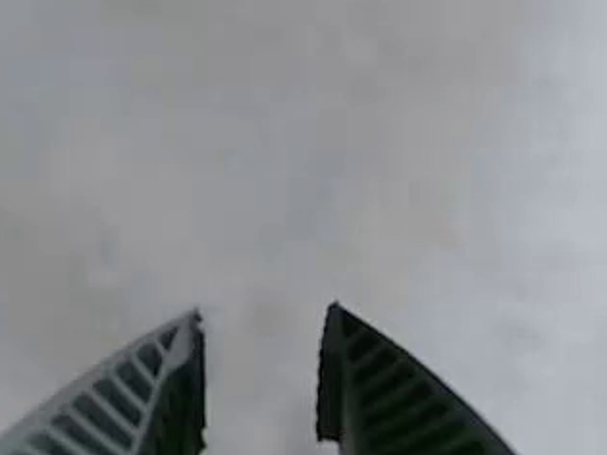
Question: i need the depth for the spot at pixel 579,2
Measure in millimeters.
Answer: 149

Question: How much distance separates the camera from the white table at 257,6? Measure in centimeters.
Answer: 16

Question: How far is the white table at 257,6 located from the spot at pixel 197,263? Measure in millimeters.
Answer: 50

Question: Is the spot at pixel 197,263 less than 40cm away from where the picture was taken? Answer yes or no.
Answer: Yes

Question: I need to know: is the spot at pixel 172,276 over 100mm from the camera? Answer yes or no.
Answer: Yes

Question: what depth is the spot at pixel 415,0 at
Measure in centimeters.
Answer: 16

